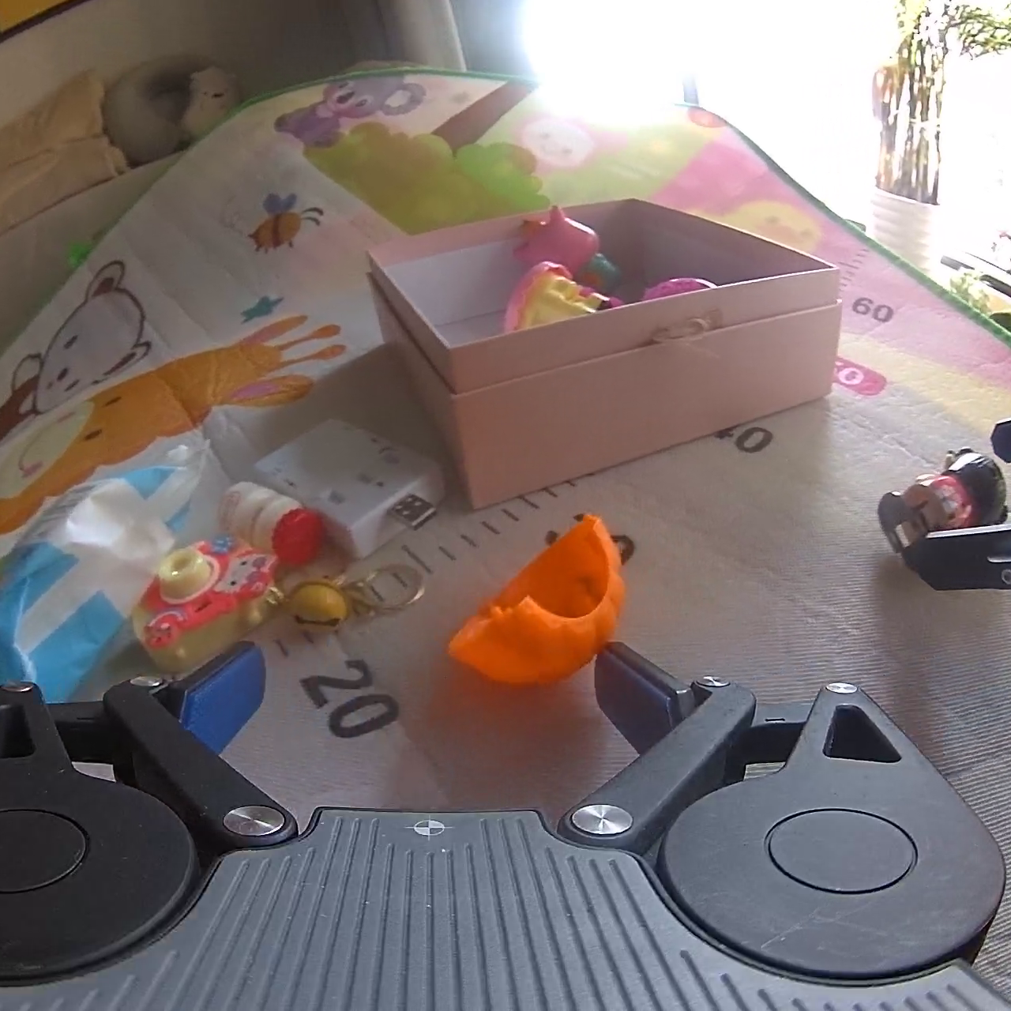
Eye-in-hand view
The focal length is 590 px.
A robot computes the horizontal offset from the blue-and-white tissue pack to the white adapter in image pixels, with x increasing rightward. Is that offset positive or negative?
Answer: Positive.
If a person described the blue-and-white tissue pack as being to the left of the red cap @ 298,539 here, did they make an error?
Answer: No.
